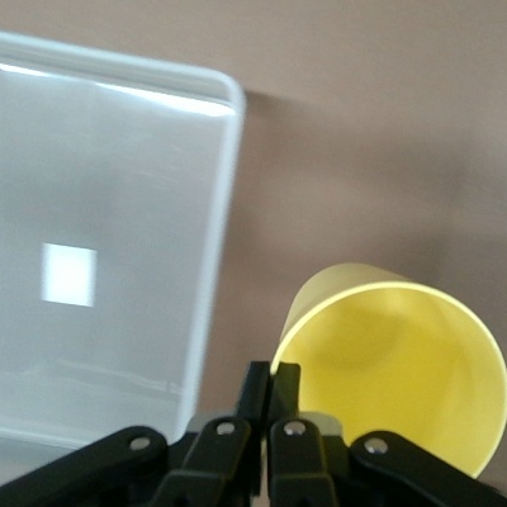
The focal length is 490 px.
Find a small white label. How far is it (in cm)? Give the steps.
Pixel: (69, 268)
Endpoints: (66, 303), (70, 247)
Size in the image = sqrt((70 - 66)^2 + (303 - 247)^2) = 56 px
Physical size: about 4.4 cm
Distance = focal length * physical size / size in the image = 490 * 4.4 / 56 = 38.5 cm
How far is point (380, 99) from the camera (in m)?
0.348
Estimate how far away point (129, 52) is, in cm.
34.0
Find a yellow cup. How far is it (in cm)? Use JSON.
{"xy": [396, 356], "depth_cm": 24.2}
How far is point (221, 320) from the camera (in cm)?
38.0
